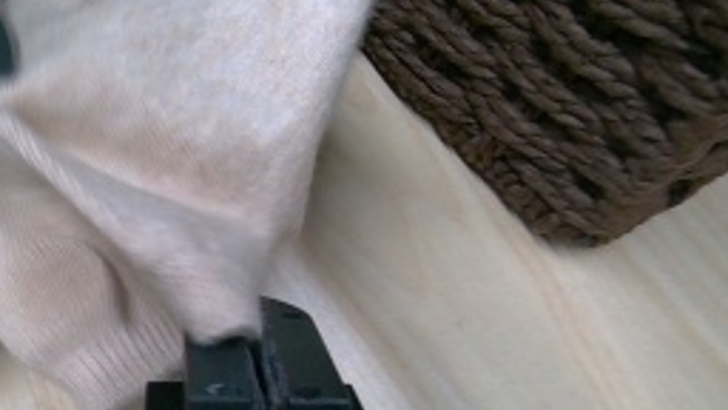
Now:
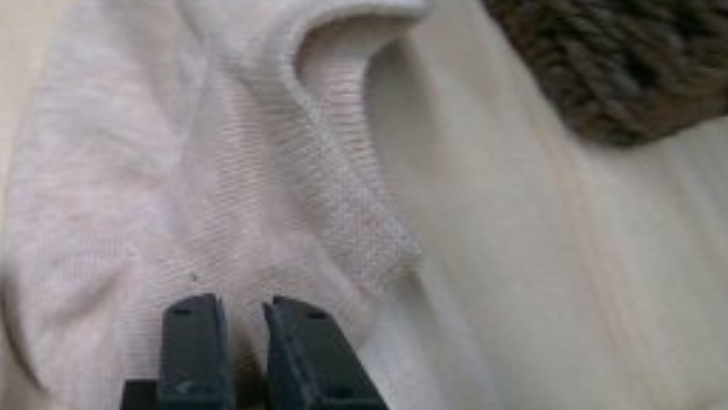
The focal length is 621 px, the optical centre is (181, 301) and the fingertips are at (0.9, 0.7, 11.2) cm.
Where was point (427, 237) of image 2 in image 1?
[429, 350]
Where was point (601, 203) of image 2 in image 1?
[580, 299]
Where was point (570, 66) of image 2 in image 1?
[527, 185]
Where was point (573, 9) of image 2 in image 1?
[519, 139]
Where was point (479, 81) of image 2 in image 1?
[448, 203]
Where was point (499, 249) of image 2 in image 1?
[497, 354]
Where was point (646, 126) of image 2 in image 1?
[605, 230]
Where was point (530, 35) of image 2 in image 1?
[486, 161]
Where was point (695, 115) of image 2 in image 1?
[644, 213]
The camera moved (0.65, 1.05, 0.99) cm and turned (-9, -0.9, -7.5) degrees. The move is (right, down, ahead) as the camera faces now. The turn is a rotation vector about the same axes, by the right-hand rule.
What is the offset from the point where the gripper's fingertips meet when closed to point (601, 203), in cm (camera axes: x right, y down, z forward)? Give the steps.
Match in image 1: (580, 299)
Lens distortion: small
Corrected for the turn = (580, 299) rotated by (9, 0.9, 7.5) degrees = (600, 254)
Disparity in y = 254 - 203 = 51 px
Pixels from centre = 254 - 301 = -47 px
Depth = (focal length · move down - pixels from centre · move ahead) / disparity = (621 · 1.05 - (-47) · 0.99) / 51 = (652.05 - (-46.53)) / 51 = 698.58 / 51 = 13.7 cm
Right of the camera = (x - centre x) · depth / focal length = (601 - 181) · 13.7 / 621 = 9.3 cm
Down from the camera = (y - centre y) · depth / focal length = (203 - 301) · 13.7 / 621 = -2.2 cm
From the fingertips = (right, down, depth) - fingertips = (9.3, -2.2, 13.7) - (0.9, 0.7, 11.2) = (8.4, -2.9, 2.5) cm
Would the fingertips close on that exact spot? no
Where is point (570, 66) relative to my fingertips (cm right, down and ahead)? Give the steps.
Match in image 1: (527, 185)
Lens distortion: small
Corrected for the turn = (527, 185) rotated by (9, 0.9, 7.5) degrees = (572, 129)
Disparity in y = 129 - 66 = 63 px
Pixels from centre = 129 - 301 = -172 px
Depth = (focal length · move down - pixels from centre · move ahead) / disparity = (621 · 1.05 - (-172) · 0.99) / 63 = (652.05 - (-170.28)) / 63 = 822.33 / 63 = 13.1 cm
Right of the camera = (x - centre x) · depth / focal length = (570 - 181) · 13.1 / 621 = 8.2 cm
Down from the camera = (y - centre y) · depth / focal length = (66 - 301) · 13.1 / 621 = -5.0 cm
From the fingertips = (right, down, depth) - fingertips = (8.2, -5.0, 13.1) - (0.9, 0.7, 11.2) = (7.3, -5.7, 1.9) cm
Would the fingertips close on that exact spot? no
